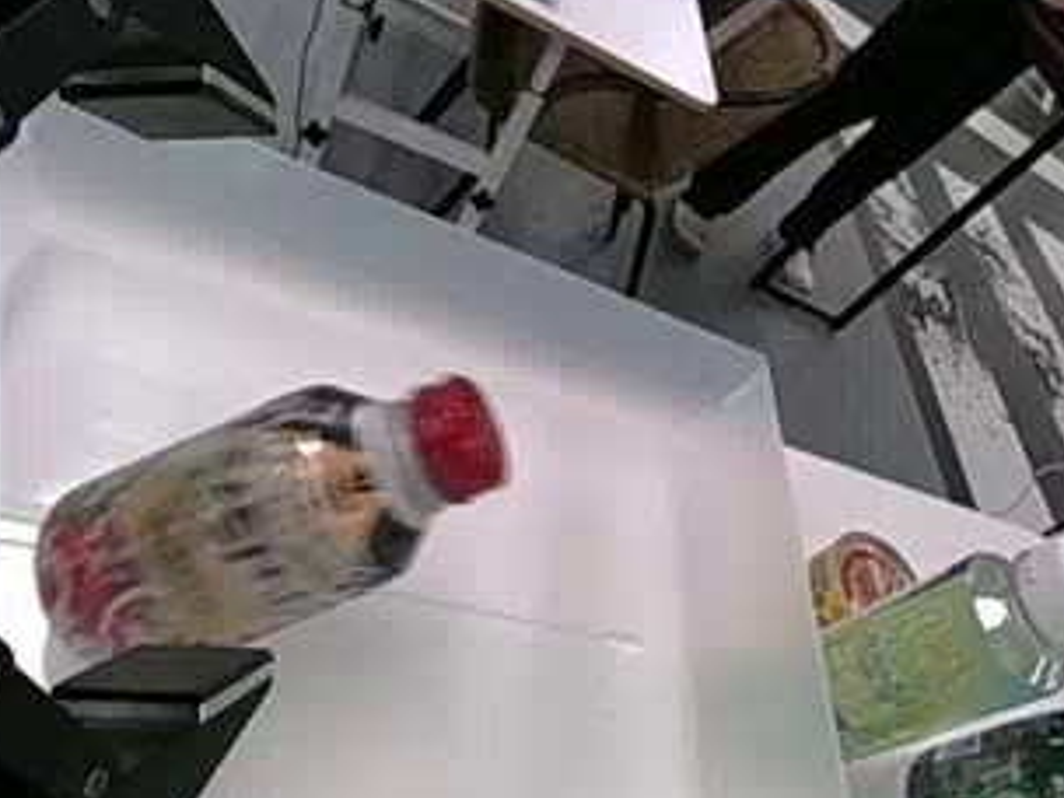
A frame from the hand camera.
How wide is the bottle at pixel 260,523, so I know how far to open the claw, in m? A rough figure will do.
0.06 m

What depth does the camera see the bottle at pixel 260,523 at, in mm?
202 mm

